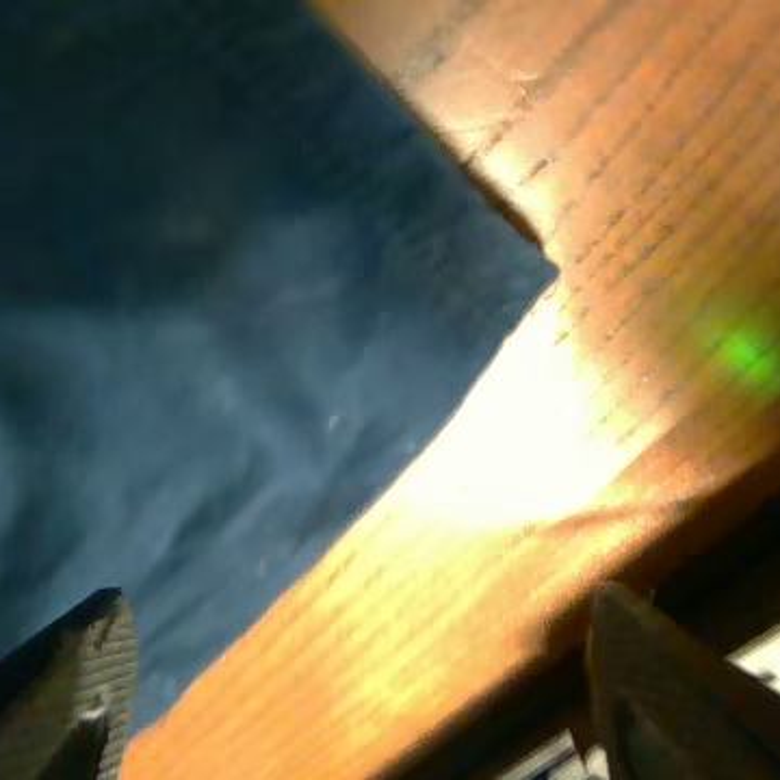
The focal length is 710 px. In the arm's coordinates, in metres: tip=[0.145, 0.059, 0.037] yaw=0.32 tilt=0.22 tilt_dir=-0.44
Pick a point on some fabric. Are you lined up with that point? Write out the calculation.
Fabric: pixel (107, 289)
Going straight down, the gripper lands at: (316, 420)
Gap right in the image ≈ -0.034 m
Gap up in the image ≈ 0.030 m
Image right, in the arm's axes = (cos(yaw), sin(yaw)) = (cos(0.32), sin(0.32)) = (0.949, 0.315)
Image up, in the arm's axes = (-sin(yaw), cos(yaw)) = (-0.315, 0.949)
Move = gap right * image right + gap up * image up = -0.034 * (0.949, 0.315) + 0.030 * (-0.315, 0.949) = (-0.042, 0.018) m
Goal = tip + move = (0.145, 0.059) + (-0.042, 0.018) = (0.103, 0.077) m
Distance to move = sqrt((-0.042)^2 + 0.018^2) = 0.046 m
Lined up (within 0.02 m)? 0.046 >= 0.02, so no
